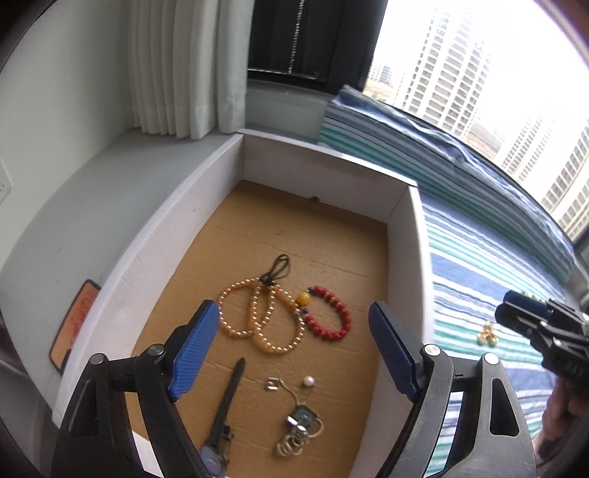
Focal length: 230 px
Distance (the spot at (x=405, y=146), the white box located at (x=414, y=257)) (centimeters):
34
